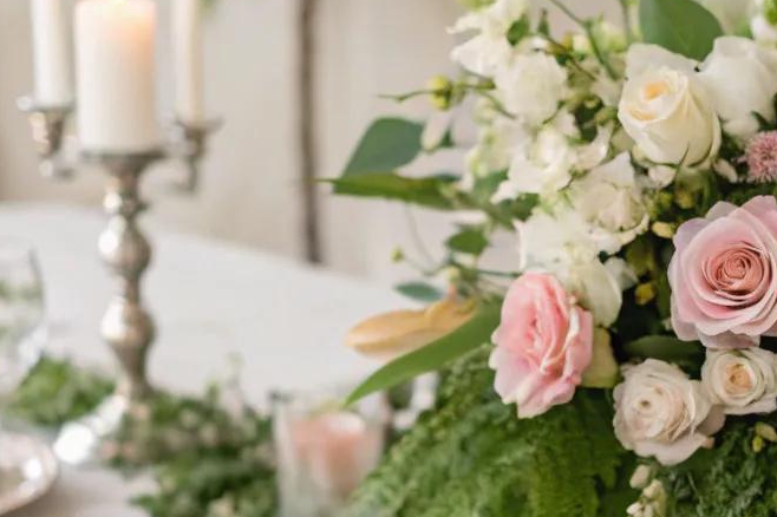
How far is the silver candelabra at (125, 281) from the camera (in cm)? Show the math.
Opposite edges: (114, 152), (77, 468)
Real size ≈ 29.7 cm
Size in the image = sqrt((114 - 77)^2 + (468 - 152)^2) = 318 px
Focal length ≈ 1880 px
Depth = focal length * real size / size in the image = 1880 * 29.7 / 318 = 175.6 cm
